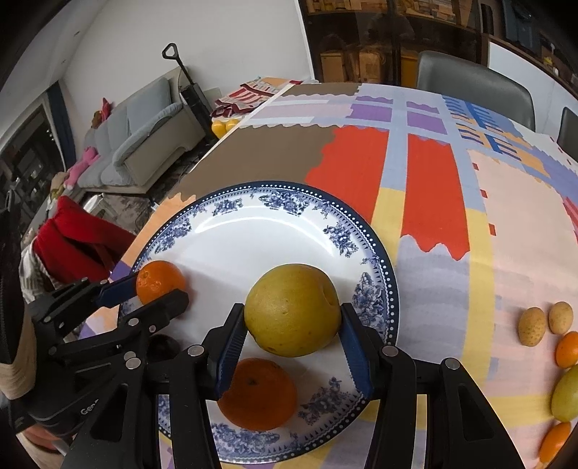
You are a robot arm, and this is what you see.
How far away does the yellow pear @ column 293, row 310 sit from the point where this was shot? -> Roughly 4 in
From where this photo was taken, how far away is the dark round fruit @ column 163, row 348? -> Roughly 5 in
Give me the depth of the blue-and-white floral plate @ column 253, row 231. -> Roughly 7 in
Work out how far pixel column 275, row 79 is from the camera's viewpoint. -> Roughly 45 in
How far away from the viewer does pixel column 265, row 108 sit? -> Roughly 14 in
Which sits closer to the camera, pixel column 437, row 244 or pixel column 168, row 164, in this frame? -> Pixel column 437, row 244
